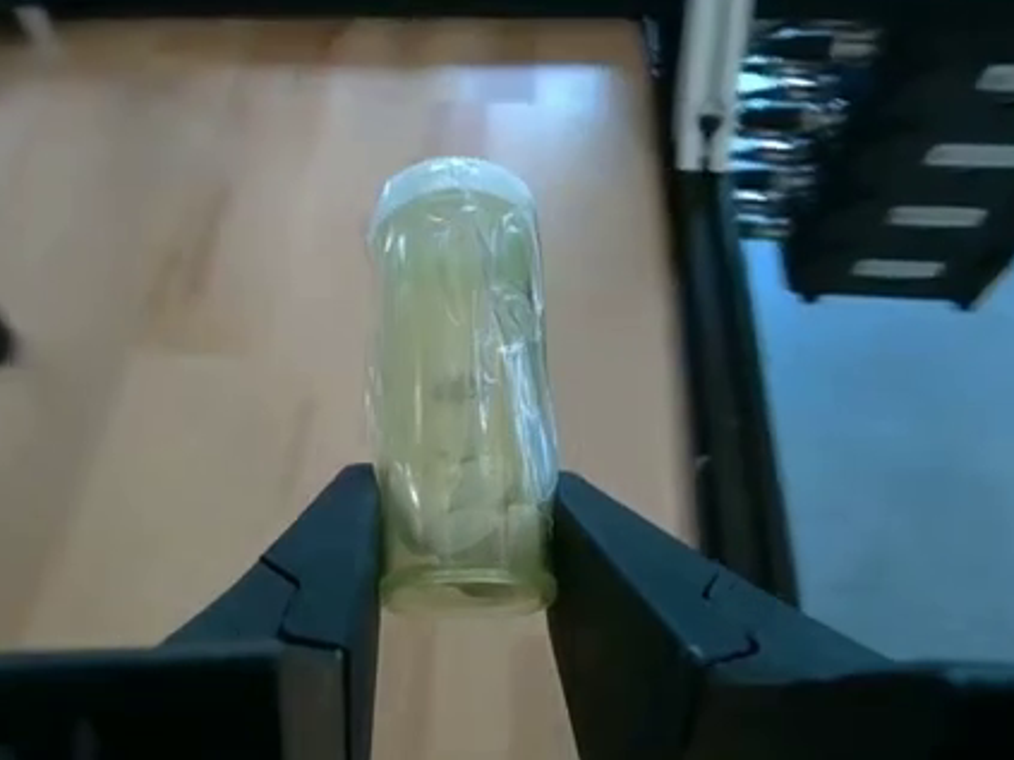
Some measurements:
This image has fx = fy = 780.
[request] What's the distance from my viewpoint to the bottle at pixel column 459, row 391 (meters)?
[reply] 0.104 meters.
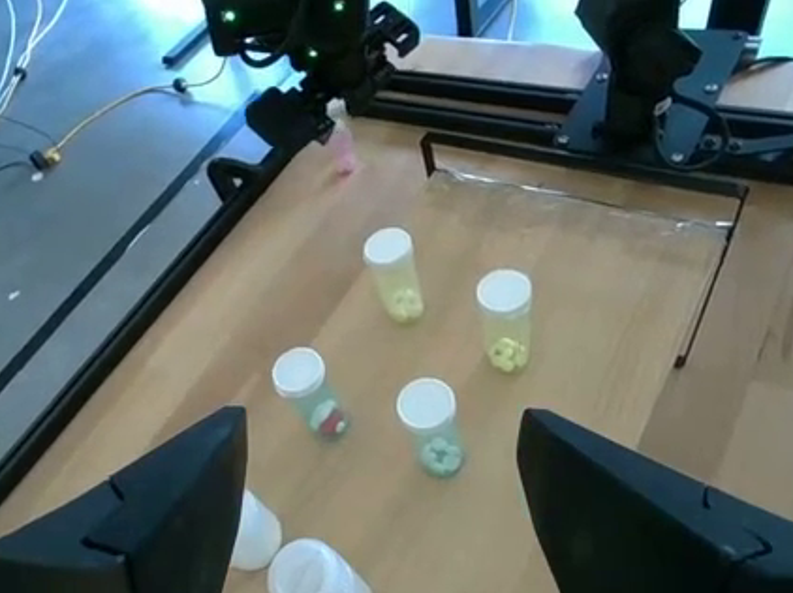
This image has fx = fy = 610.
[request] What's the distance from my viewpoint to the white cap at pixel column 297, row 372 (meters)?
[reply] 0.306 meters.
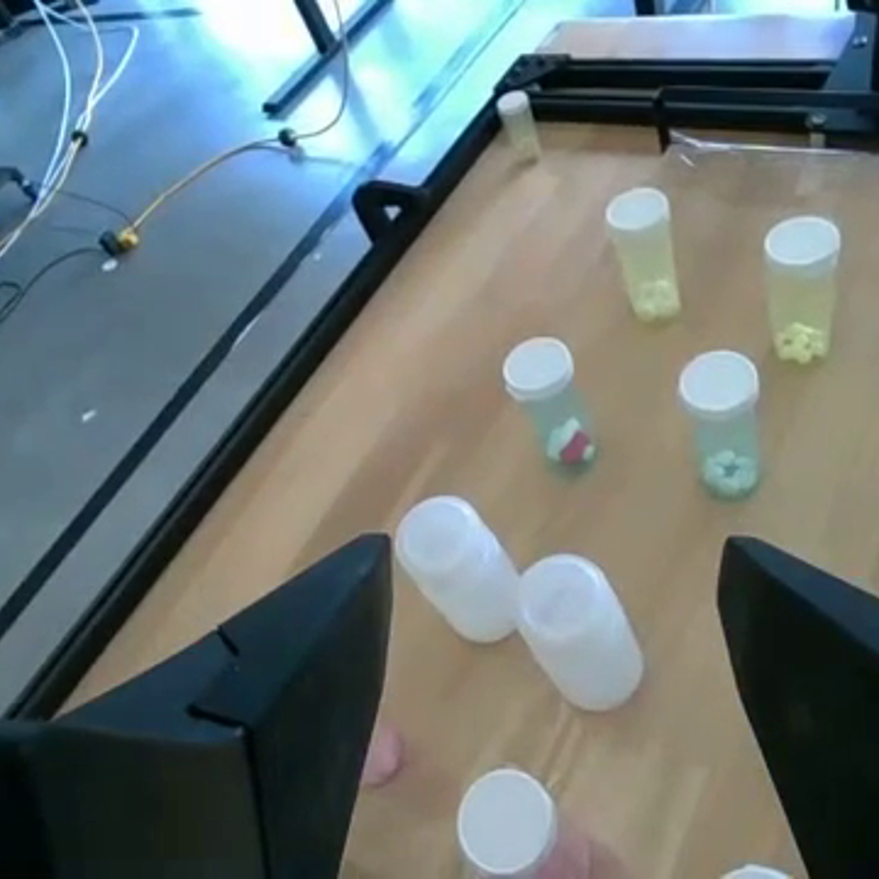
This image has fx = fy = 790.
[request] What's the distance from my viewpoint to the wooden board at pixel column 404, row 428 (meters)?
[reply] 0.588 meters.
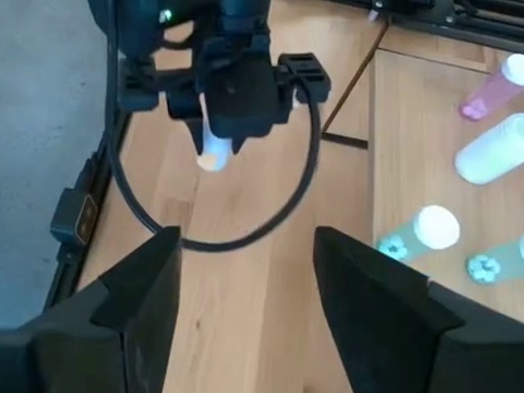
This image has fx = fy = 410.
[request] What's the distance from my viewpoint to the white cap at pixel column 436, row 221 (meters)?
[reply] 0.254 meters.
